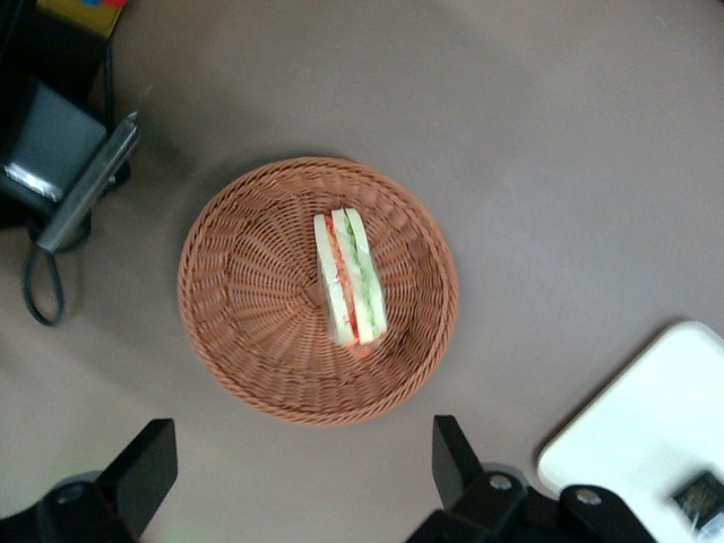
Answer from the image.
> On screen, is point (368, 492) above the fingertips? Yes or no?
No.
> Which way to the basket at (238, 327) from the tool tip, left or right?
Left.
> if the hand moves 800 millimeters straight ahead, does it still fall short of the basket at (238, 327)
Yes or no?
No.
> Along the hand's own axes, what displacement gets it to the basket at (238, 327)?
13.5 centimeters to the left, 6.5 centimeters down, 34.7 centimeters forward.
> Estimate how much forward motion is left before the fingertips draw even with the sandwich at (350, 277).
25.4 centimeters.
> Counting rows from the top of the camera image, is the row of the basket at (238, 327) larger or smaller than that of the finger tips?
Smaller.
